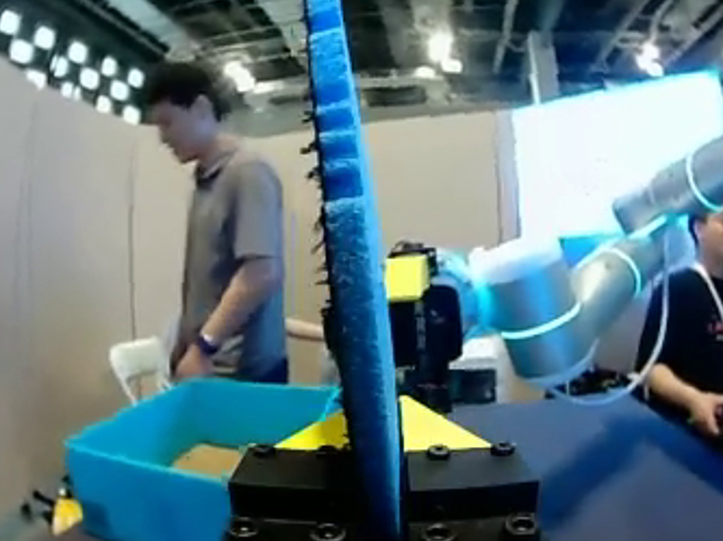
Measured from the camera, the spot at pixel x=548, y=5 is 15.1 feet away.
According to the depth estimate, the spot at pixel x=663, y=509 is 1.5 feet from the camera.
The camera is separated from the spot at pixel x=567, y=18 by 15.9 feet.
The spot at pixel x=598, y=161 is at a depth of 5.8 feet.
